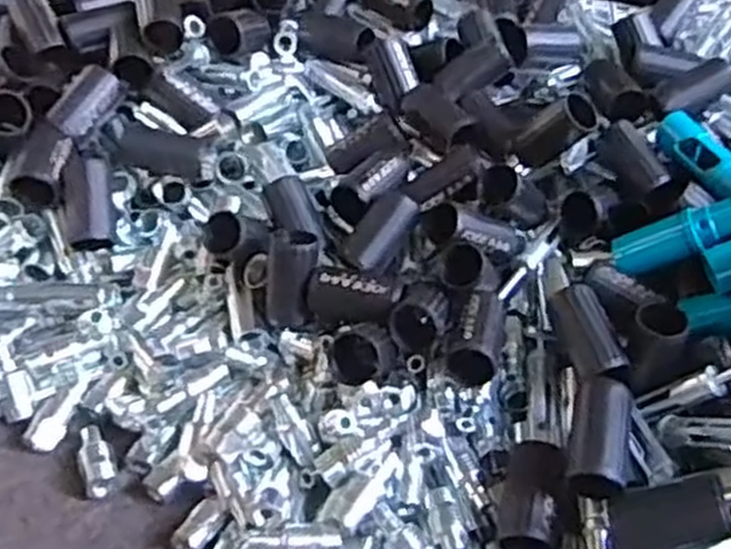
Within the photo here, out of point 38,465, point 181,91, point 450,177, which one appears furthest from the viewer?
point 181,91

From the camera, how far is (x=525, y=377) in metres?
0.569

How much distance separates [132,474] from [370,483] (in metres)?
0.159

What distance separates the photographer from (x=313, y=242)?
0.598 metres

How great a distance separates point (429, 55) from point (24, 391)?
40.1 centimetres

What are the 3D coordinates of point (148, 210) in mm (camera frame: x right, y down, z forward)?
(-168, -50, 706)

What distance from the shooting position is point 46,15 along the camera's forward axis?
2.486 ft

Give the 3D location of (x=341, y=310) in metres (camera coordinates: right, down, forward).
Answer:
(-0.015, 0.025, 0.584)

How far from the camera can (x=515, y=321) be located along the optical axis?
1.893 feet

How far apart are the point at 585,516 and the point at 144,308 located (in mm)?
350

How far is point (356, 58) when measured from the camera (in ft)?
2.461

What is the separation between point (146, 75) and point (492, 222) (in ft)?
0.999

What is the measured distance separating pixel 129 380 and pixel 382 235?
0.202 m

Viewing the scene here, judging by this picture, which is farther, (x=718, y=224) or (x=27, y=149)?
(x=27, y=149)

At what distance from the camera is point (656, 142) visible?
64.2 cm

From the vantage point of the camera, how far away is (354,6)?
803 mm

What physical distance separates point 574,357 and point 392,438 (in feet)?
0.407

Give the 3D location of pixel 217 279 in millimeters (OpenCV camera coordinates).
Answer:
(-104, 4, 640)

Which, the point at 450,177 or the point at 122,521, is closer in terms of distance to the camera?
the point at 122,521

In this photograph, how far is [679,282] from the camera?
0.570 metres

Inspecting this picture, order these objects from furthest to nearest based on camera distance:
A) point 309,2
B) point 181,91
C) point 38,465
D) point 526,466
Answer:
1. point 309,2
2. point 181,91
3. point 38,465
4. point 526,466

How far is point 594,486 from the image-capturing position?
458 mm
